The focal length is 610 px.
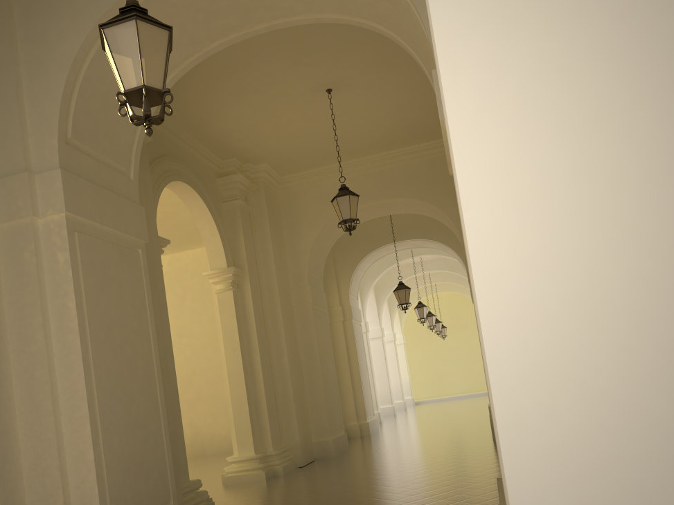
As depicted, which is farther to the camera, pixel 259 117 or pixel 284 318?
pixel 284 318

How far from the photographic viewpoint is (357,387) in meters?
17.9

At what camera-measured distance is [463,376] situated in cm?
3847

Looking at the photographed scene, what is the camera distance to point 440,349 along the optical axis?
128 ft

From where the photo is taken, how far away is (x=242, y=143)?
40.9 feet

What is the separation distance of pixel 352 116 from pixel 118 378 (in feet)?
24.7

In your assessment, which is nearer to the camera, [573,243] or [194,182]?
[573,243]

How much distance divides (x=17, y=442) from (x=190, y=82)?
250 inches

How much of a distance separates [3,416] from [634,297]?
6116 mm

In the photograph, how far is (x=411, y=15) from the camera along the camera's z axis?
19.0 feet

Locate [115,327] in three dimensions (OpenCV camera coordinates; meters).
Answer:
(-2.30, 0.77, 6.22)

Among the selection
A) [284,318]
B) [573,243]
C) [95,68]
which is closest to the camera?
[573,243]

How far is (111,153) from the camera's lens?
6886 millimetres

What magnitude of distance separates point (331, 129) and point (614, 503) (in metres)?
12.3

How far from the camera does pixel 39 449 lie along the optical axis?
17.8ft

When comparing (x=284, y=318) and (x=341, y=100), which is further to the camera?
(x=284, y=318)

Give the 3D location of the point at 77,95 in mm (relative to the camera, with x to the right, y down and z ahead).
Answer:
(-2570, -1527, 6308)

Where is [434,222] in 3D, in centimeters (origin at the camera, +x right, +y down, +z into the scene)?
(287, -86, 1826)

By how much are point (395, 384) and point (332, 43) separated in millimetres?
23077

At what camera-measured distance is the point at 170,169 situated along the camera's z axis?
35.5ft

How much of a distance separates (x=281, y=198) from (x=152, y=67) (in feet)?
35.0

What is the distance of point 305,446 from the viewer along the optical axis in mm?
12819

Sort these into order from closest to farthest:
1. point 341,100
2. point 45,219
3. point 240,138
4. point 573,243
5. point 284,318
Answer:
point 573,243 < point 45,219 < point 341,100 < point 240,138 < point 284,318
